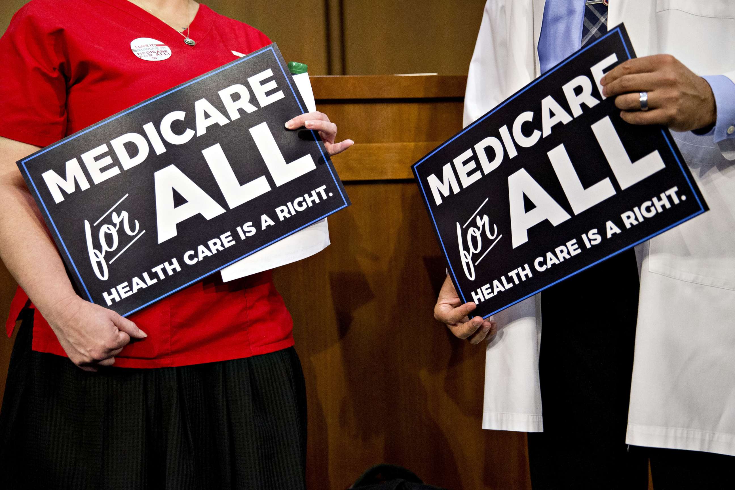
How far does the camera sit from the black protest sign @ (183, 182)?
93.4 centimeters, roughly.
